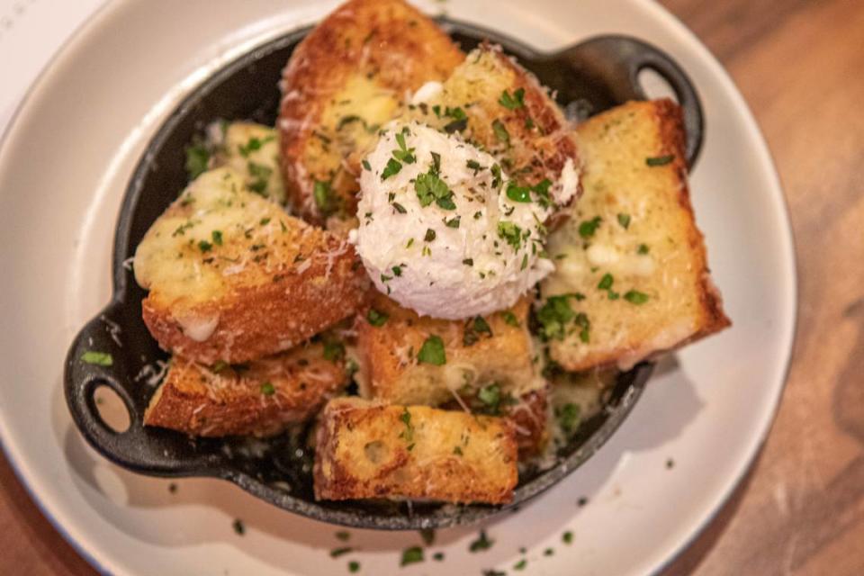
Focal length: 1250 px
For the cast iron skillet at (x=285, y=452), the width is 150 millimeters.
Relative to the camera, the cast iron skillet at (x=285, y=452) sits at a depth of 376 millimeters.
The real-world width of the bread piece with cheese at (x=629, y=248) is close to 47 millimeters.
